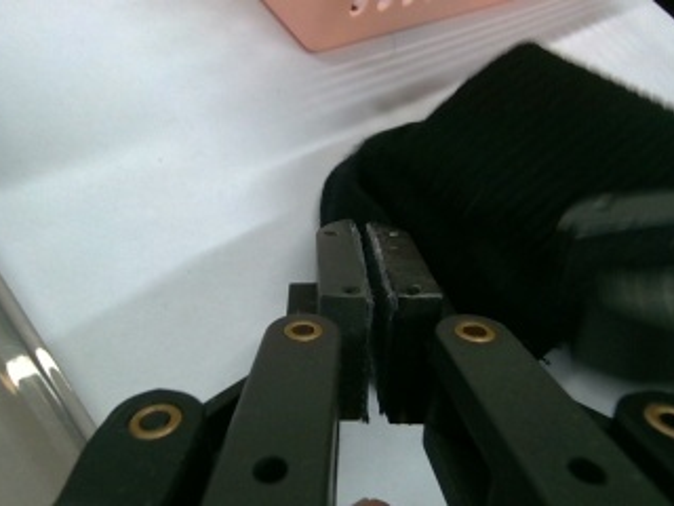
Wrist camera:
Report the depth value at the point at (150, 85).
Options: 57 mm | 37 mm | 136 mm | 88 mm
136 mm

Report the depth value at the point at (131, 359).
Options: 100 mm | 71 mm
100 mm

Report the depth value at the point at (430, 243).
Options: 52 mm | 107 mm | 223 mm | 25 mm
107 mm

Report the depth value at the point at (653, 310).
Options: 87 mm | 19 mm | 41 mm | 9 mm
87 mm

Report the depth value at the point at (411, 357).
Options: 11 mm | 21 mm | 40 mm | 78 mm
78 mm

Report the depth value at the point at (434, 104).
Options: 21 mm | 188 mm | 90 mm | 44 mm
188 mm

